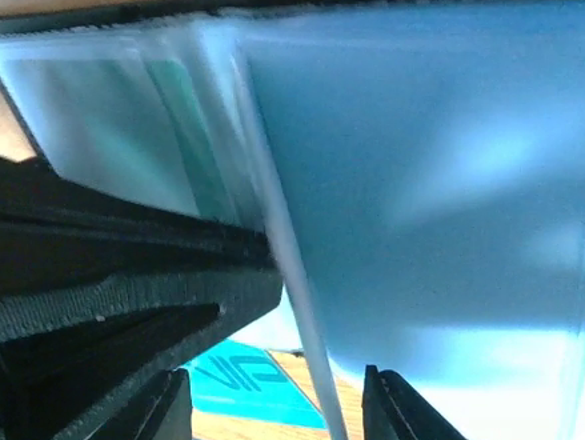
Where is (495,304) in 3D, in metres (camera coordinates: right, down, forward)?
(0.038, 0.016, 0.101)

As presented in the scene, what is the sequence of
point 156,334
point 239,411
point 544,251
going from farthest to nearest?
point 239,411 > point 156,334 > point 544,251

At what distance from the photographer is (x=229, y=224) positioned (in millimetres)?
115

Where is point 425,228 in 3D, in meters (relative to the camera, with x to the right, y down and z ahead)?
(0.024, 0.002, 0.097)

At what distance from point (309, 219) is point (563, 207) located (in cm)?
4.7

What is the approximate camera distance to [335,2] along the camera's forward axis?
3.17 inches

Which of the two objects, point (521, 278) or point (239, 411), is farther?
point (239, 411)

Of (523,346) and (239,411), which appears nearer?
(523,346)

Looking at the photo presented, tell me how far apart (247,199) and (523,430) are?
82 mm

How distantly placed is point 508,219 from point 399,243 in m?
0.021

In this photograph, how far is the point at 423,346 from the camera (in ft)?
0.386

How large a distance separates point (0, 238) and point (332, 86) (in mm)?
58

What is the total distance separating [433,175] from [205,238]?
0.046m

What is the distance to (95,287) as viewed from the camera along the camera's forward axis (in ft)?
0.273

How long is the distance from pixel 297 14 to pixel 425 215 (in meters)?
0.041

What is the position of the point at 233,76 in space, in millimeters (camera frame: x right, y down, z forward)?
(-11, -26, 93)

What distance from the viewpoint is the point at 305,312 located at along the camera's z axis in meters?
0.127

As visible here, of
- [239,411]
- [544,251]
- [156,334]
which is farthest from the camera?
[239,411]

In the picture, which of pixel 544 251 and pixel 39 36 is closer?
pixel 544 251

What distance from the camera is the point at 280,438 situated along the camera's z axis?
0.713ft

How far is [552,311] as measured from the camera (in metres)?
0.096

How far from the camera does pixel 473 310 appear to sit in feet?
0.340

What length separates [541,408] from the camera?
4.51 inches
